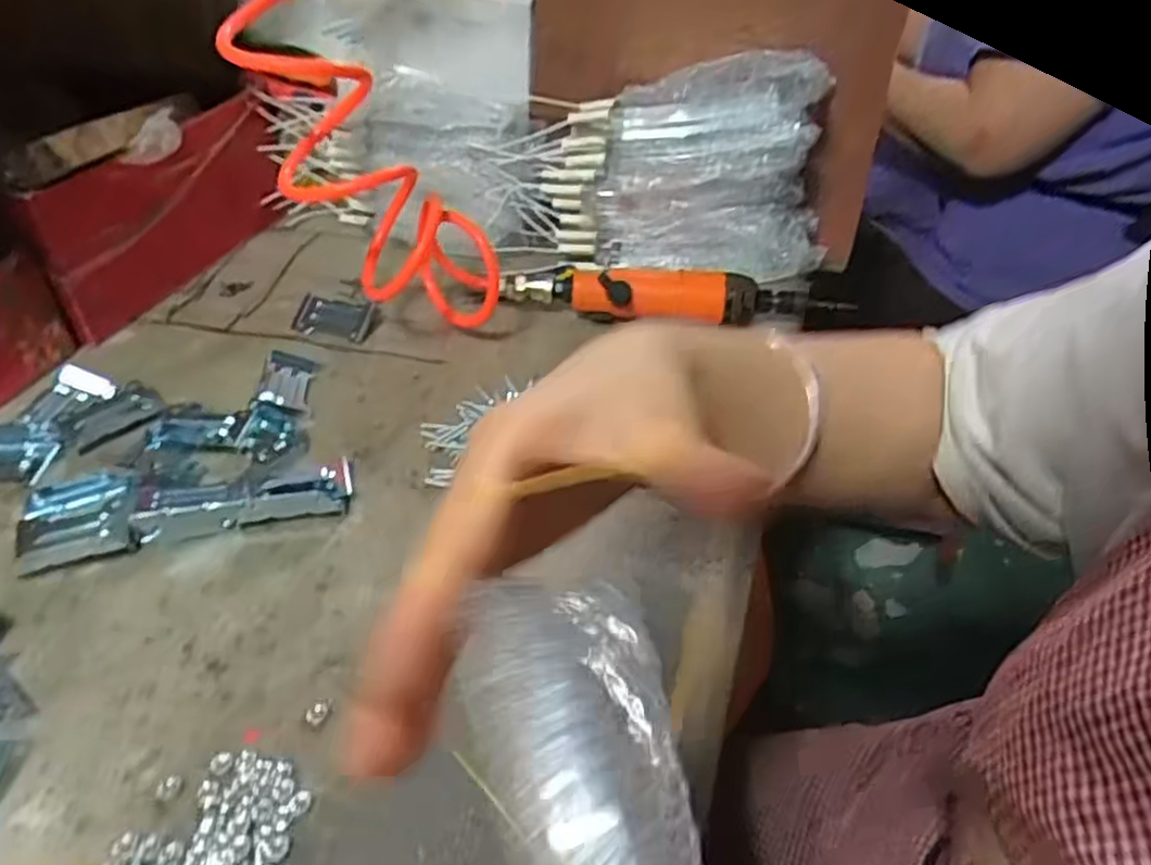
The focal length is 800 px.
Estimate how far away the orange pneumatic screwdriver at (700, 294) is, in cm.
61.3
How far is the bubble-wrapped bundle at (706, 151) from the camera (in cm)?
61.4
